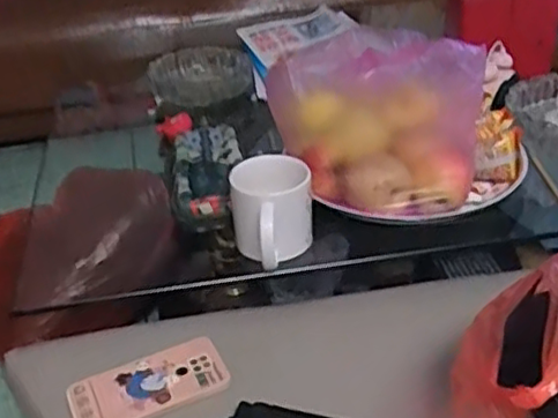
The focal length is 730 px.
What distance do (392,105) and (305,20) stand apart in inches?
14.70

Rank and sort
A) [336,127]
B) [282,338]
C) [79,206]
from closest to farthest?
[282,338], [336,127], [79,206]

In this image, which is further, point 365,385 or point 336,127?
point 336,127

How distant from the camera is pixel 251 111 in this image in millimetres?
1307

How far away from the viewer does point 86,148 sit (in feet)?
5.470

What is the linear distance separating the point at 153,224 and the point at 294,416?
58.3cm

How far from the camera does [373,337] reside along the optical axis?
0.756 meters

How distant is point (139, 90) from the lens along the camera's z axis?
2.045m

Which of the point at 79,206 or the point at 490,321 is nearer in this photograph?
the point at 490,321

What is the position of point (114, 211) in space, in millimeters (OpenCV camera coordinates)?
(-256, 4, 1138)

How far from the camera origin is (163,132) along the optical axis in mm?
1047

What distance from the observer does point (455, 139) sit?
83.4cm

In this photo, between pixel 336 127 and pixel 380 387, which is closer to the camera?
pixel 380 387

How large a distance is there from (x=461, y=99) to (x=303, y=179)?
0.209m

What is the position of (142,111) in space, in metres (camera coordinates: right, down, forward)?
(-0.378, -0.271, 2.026)

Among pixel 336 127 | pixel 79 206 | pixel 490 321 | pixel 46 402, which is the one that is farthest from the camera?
pixel 79 206

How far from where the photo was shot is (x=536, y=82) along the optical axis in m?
1.064

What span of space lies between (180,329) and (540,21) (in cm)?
74.7

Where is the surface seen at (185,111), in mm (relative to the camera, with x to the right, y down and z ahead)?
(-139, -145, 1088)

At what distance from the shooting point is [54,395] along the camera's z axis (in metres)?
0.710

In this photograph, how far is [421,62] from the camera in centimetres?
79.6

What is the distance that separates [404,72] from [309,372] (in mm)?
334
